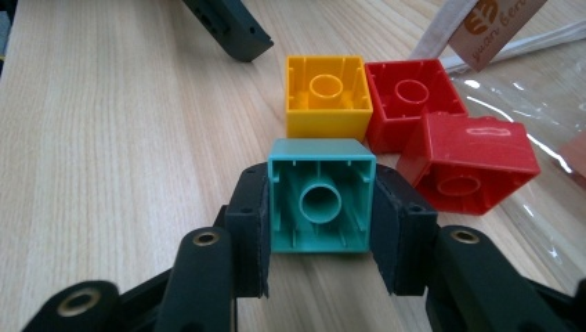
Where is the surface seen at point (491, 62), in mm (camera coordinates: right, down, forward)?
(103, -54, 154)

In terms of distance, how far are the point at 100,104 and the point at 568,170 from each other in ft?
0.674

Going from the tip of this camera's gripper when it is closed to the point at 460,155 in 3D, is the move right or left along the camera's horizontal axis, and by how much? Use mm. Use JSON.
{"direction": "right", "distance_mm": 41}

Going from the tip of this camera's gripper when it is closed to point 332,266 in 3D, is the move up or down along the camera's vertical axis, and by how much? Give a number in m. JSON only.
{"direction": "down", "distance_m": 0.025}

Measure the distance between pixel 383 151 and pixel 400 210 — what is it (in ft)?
0.177

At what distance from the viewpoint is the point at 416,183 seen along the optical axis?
0.293 feet

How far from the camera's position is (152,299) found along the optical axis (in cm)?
6.2

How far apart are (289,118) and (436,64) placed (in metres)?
0.068

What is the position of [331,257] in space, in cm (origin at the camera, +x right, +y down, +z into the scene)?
(1.3, 3.0, 9.9)

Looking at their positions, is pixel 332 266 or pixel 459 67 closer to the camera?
pixel 332 266

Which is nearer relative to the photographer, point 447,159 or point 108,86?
point 447,159

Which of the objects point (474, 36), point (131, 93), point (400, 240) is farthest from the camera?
point (131, 93)

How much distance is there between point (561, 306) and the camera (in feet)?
0.199

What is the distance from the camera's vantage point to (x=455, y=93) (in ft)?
0.366

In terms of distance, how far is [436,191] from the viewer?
3.84 inches

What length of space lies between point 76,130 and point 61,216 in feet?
0.138

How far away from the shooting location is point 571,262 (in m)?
0.101

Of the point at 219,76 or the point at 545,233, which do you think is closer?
the point at 545,233

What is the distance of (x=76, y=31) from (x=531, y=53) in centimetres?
25.2

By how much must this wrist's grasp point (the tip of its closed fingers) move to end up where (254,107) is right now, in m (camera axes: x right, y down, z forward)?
(-0.026, -0.036, 0.027)

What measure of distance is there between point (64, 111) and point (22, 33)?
2.96 inches

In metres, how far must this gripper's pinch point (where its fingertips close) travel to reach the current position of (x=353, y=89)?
0.044

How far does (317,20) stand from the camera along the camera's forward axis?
0.582 ft

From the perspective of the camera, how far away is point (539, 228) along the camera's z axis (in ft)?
0.352

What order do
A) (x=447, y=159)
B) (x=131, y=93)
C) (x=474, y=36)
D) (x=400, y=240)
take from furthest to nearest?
1. (x=131, y=93)
2. (x=474, y=36)
3. (x=447, y=159)
4. (x=400, y=240)

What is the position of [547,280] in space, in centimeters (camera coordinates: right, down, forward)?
(8.4, 3.7, 9.8)

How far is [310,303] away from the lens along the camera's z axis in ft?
0.312
